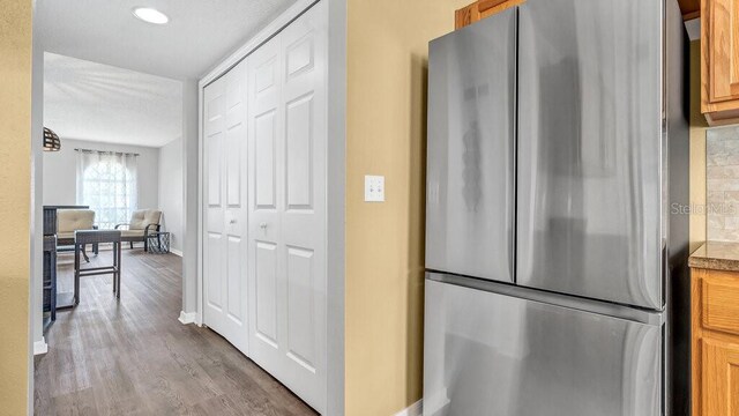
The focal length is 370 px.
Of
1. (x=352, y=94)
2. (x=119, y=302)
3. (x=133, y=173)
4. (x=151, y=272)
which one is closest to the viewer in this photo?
(x=352, y=94)

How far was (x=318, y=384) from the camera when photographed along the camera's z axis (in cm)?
181

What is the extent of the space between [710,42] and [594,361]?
1158 millimetres

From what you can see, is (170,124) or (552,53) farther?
(170,124)

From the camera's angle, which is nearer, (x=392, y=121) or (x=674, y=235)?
(x=674, y=235)

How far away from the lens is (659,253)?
40.6 inches

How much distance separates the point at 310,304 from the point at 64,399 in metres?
1.42

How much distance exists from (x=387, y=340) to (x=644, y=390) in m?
0.92

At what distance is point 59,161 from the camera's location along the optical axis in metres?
7.48

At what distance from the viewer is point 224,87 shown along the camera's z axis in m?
2.74

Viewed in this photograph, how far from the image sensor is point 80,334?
288 centimetres

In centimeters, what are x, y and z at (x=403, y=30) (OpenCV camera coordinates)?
(16, -81, 167)

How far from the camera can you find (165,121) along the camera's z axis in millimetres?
5953

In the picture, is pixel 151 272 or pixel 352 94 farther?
pixel 151 272

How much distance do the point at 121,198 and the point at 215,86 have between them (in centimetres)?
695

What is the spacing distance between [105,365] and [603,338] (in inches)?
109

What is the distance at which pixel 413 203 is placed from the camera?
1730mm

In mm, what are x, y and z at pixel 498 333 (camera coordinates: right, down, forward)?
(478, 465, 1357)

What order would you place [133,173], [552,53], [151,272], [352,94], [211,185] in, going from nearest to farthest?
[552,53]
[352,94]
[211,185]
[151,272]
[133,173]

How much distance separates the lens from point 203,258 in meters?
3.06

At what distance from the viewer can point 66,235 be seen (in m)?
5.83

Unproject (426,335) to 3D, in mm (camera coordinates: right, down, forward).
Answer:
(254, 568, 1627)

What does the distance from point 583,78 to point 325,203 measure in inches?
44.4
